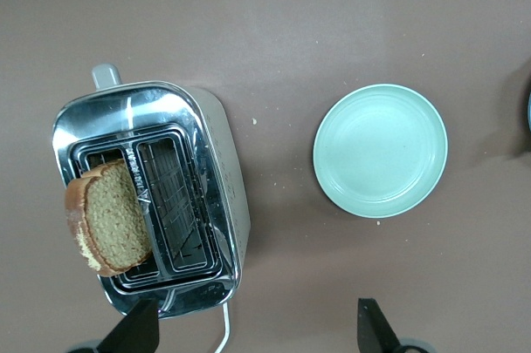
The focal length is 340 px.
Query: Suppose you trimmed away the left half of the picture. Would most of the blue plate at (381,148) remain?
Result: yes
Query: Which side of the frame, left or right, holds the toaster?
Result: left
